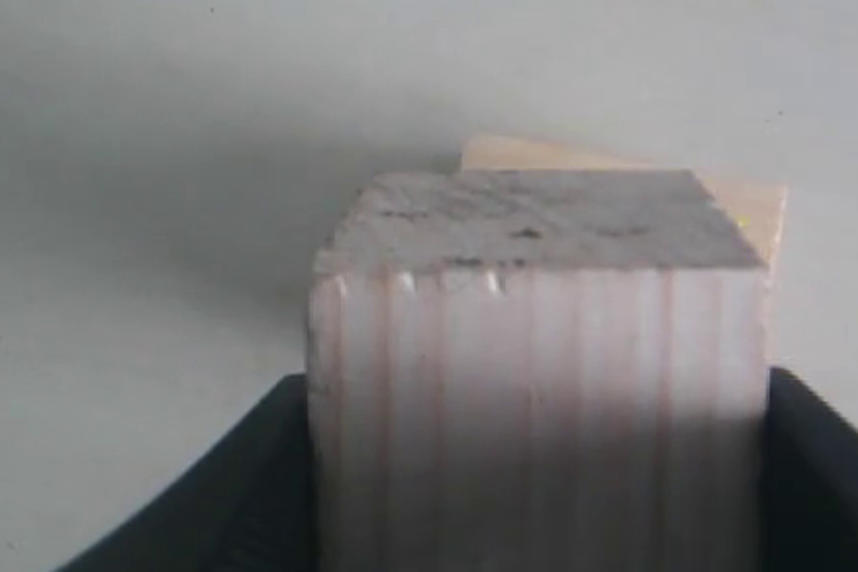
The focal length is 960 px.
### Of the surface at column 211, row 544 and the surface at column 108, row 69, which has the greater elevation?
the surface at column 211, row 544

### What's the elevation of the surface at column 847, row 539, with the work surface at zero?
9.1 inches

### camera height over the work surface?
12.4 inches

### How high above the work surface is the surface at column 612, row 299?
8.6 inches

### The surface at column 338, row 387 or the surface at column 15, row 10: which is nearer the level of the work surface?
the surface at column 15, row 10

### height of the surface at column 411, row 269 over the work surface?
8.7 inches

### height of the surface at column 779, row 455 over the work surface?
8.4 inches

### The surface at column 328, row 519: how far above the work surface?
8.6 inches

